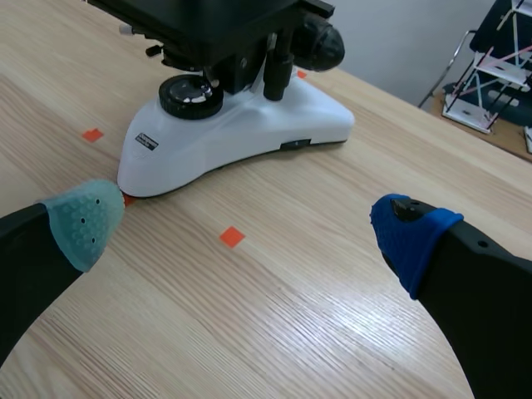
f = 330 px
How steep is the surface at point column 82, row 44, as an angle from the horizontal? ~0°
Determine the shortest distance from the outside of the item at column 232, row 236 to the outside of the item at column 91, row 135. ~19.8 centimetres
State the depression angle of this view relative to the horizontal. ~51°
